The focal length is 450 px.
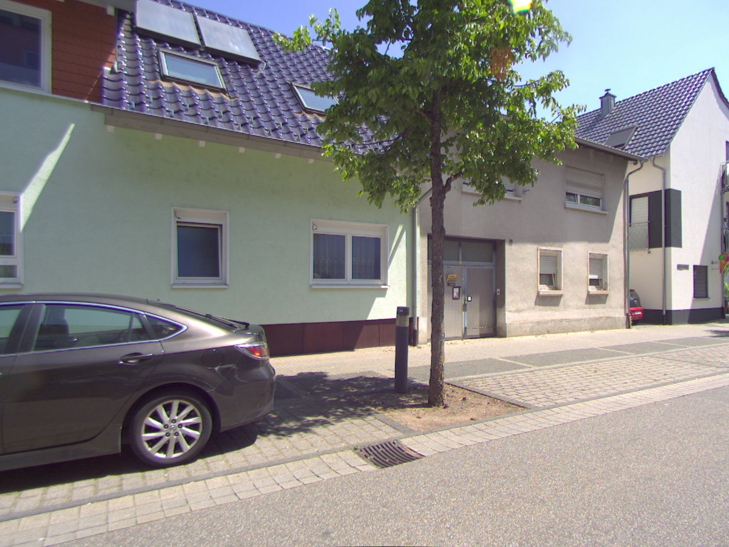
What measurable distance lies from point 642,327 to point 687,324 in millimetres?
2698

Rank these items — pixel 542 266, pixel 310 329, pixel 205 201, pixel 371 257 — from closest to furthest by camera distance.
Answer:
pixel 205 201, pixel 310 329, pixel 371 257, pixel 542 266

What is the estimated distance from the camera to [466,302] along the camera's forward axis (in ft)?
41.6

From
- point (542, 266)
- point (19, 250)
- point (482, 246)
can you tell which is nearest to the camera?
point (19, 250)

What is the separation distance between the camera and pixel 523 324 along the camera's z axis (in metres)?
13.3

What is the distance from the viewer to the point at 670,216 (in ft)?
58.4

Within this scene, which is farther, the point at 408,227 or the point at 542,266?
the point at 542,266

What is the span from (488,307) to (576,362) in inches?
180

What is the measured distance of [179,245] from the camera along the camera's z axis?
8763mm

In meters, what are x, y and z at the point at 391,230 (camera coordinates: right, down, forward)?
(0.67, -0.99, 10.87)

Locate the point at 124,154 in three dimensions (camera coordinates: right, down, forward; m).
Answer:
(-4.17, -1.99, 8.10)

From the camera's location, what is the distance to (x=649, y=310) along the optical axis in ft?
60.1

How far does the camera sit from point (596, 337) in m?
12.4

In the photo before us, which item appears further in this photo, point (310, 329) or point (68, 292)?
point (310, 329)

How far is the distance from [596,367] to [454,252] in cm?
509

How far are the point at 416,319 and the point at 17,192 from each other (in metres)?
8.15

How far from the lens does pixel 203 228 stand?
9.05 meters

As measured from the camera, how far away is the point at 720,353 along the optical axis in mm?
9488

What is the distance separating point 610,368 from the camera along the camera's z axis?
8.02m

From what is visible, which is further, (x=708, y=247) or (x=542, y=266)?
(x=708, y=247)

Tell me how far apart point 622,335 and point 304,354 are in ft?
31.3

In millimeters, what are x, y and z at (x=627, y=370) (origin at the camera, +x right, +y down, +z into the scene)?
(4751, 1676, 7832)

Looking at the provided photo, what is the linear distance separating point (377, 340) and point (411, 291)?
1.43 metres
